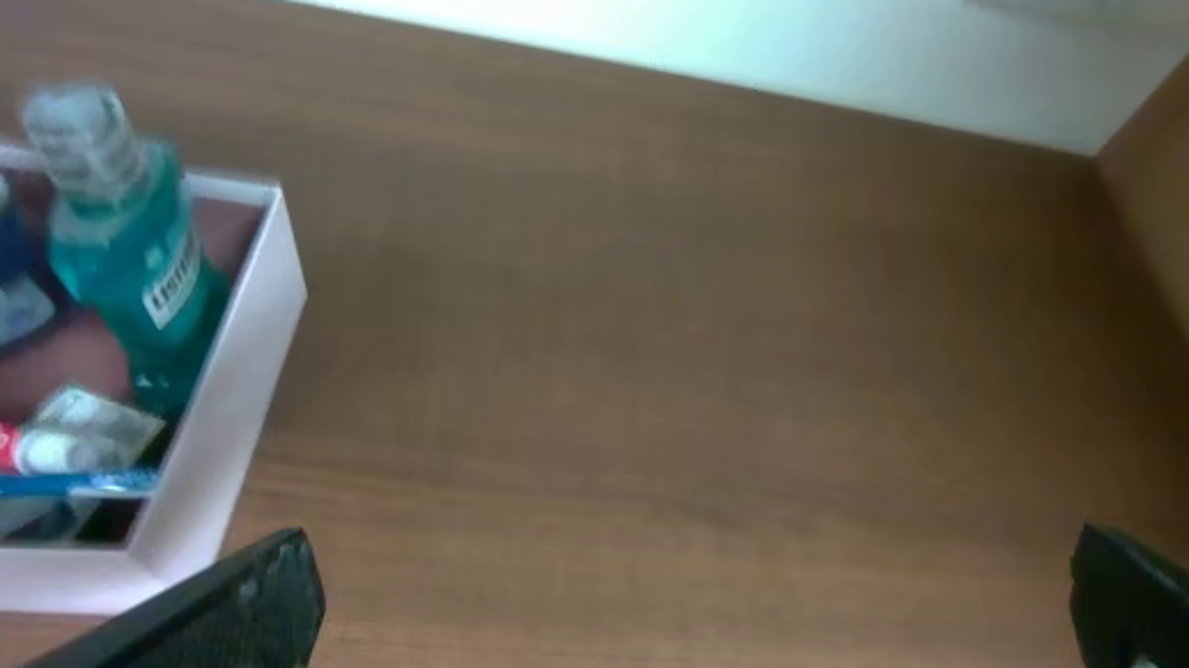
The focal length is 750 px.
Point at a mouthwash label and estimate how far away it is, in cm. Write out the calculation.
Position in the image: (171, 290)
Endpoints: (152, 315), (198, 249)
Size in the image = √((198 − 152)² + (315 − 249)²) = 80 px
Real size ≈ 3.6 cm
Depth = focal length × real size ÷ size in the image = 750 × 3.6 ÷ 80 = 33.8 cm
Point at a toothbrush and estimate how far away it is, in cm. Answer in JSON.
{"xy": [129, 483], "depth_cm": 31.8}
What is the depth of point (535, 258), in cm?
51.1
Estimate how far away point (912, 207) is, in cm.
64.0
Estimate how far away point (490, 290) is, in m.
0.485
